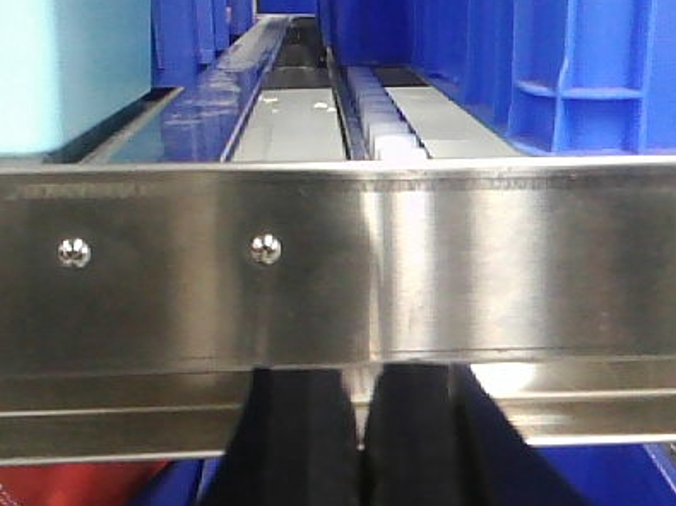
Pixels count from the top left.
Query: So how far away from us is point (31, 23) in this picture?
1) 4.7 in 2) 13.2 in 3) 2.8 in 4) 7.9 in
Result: 2)
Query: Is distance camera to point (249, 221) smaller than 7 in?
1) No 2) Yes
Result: 1)
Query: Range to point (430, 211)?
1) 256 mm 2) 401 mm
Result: 1)
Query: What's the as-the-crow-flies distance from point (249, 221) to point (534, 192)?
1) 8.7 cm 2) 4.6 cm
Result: 1)
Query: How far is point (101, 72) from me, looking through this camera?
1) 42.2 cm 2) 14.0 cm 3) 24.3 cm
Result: 1)
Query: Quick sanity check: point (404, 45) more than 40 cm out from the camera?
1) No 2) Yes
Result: 2)
